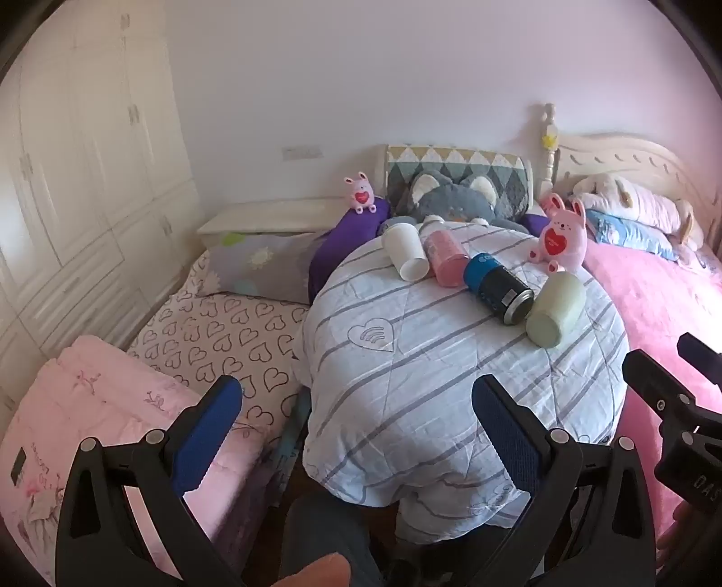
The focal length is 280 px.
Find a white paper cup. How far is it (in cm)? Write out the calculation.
Pixel: (402, 243)
Edge pixels: (390, 257), (422, 246)
Size in the image = sqrt((422 - 390)**2 + (257 - 246)**2) = 34 px
True size ~ 5.7 cm
Depth = focal length * true size / size in the image = 280 * 5.7 / 34 = 46.9 cm
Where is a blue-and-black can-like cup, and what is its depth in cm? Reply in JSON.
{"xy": [487, 278], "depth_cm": 37.4}
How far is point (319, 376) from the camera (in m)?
0.37
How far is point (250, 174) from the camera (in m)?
1.60
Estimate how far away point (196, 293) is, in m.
1.26
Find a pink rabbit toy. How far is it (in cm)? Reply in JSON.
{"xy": [562, 241], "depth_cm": 42.4}
